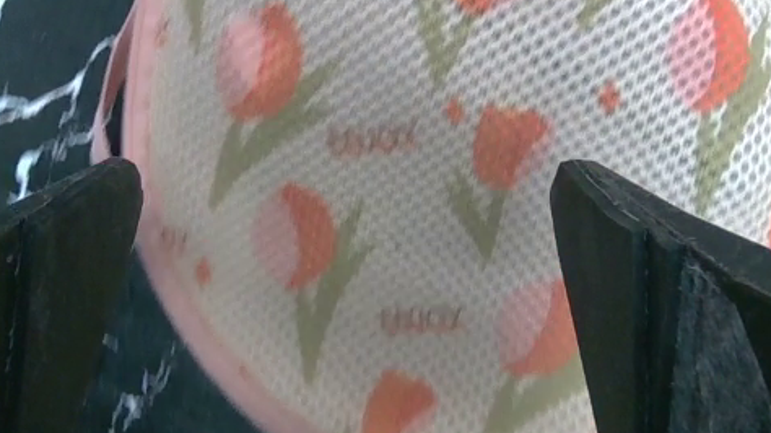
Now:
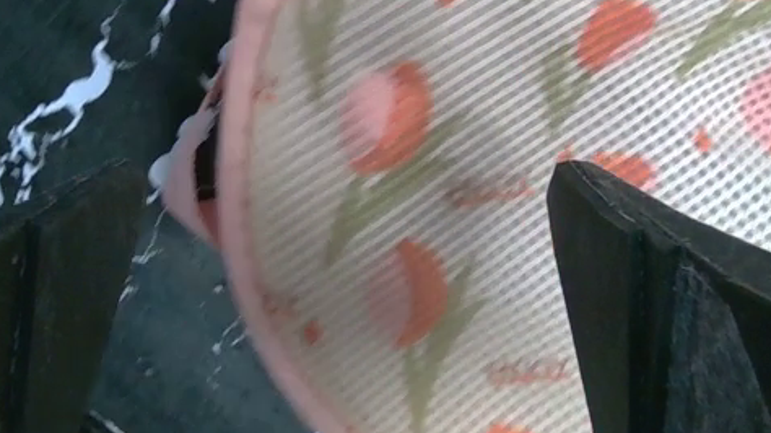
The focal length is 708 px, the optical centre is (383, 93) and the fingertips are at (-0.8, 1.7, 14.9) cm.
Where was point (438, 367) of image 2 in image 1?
[330, 311]
